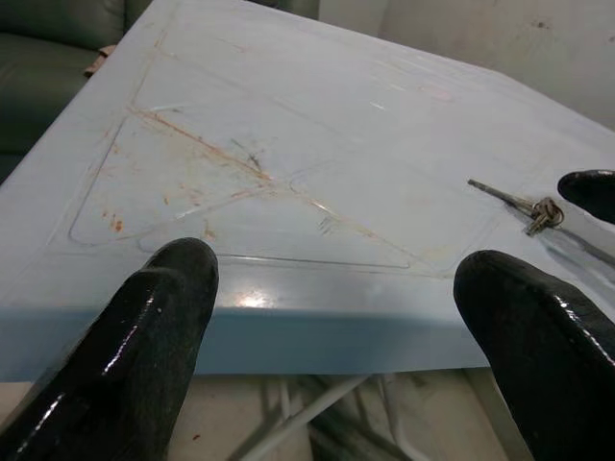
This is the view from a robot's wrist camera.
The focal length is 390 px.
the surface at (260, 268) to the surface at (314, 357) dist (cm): 5
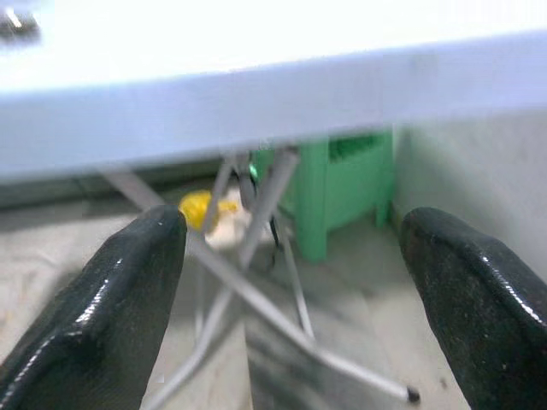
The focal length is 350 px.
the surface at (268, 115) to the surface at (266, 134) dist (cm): 1
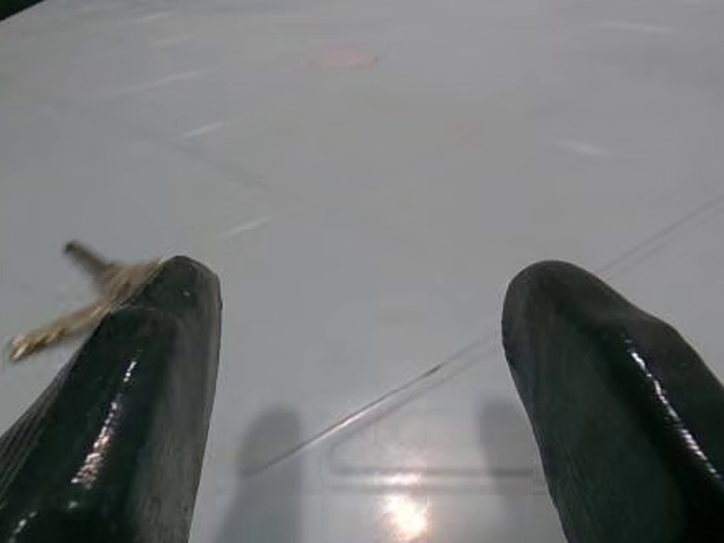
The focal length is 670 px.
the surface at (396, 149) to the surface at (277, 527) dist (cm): 22
